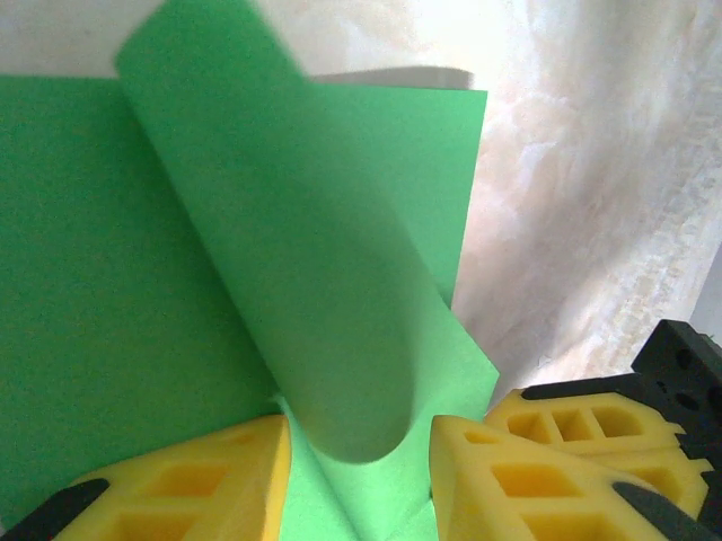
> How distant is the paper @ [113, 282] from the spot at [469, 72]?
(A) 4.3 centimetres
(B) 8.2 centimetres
(B) 8.2 centimetres
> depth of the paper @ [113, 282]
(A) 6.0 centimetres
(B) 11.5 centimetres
(A) 6.0 centimetres
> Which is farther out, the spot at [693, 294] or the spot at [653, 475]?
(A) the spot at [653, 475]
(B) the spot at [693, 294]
(B) the spot at [693, 294]
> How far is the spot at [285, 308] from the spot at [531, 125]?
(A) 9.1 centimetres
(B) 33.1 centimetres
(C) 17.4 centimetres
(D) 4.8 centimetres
(A) 9.1 centimetres
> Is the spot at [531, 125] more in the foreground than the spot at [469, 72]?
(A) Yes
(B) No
(B) No
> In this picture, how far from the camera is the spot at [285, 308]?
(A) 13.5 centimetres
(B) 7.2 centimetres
(B) 7.2 centimetres
